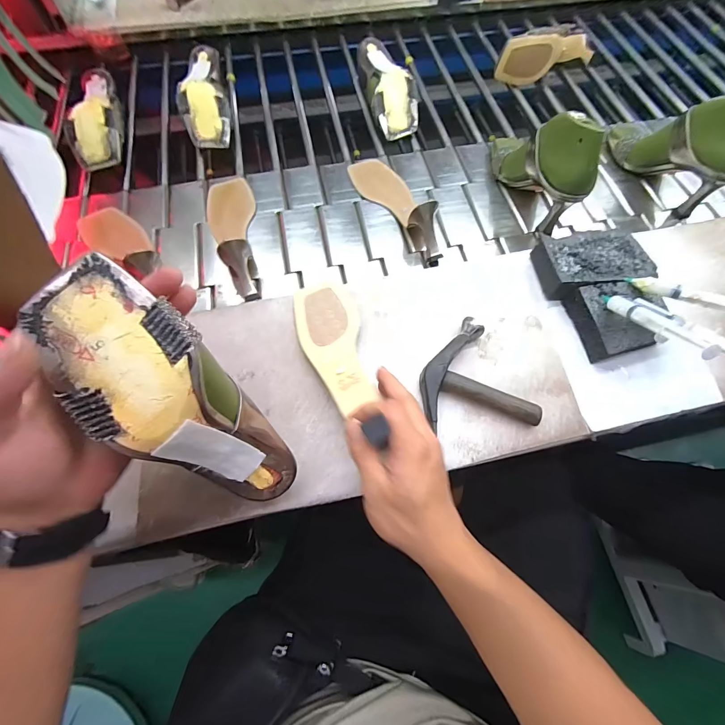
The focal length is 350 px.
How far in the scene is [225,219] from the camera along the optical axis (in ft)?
1.833

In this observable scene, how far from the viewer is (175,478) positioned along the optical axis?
1.126 ft

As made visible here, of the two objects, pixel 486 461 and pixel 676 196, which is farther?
pixel 676 196

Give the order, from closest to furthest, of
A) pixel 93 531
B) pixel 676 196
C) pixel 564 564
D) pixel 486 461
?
pixel 93 531
pixel 486 461
pixel 564 564
pixel 676 196

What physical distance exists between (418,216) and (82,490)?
48.1cm

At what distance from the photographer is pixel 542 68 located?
694mm

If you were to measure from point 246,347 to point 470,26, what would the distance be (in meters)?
0.965

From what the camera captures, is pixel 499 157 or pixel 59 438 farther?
pixel 499 157

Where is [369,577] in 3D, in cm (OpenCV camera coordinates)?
(1.0, 29.0, 47.0)

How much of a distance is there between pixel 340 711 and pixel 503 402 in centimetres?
31.6

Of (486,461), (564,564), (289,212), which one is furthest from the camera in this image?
(289,212)

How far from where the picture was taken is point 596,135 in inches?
16.89

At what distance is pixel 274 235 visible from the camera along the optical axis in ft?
1.806

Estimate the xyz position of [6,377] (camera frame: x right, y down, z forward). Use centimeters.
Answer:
(-16.4, 0.7, 16.0)

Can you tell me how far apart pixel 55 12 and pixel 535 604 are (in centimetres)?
116.5

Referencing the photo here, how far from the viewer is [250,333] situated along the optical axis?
1.387 feet

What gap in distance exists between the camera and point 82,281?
0.199 meters

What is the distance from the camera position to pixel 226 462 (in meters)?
0.264

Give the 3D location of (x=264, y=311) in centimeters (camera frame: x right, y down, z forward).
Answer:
(-12.2, -6.4, 43.6)

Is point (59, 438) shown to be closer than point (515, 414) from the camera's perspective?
Yes

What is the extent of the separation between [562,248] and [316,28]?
77.8cm

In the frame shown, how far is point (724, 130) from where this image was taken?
49.0 centimetres

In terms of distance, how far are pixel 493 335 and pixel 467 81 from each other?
2.156 feet
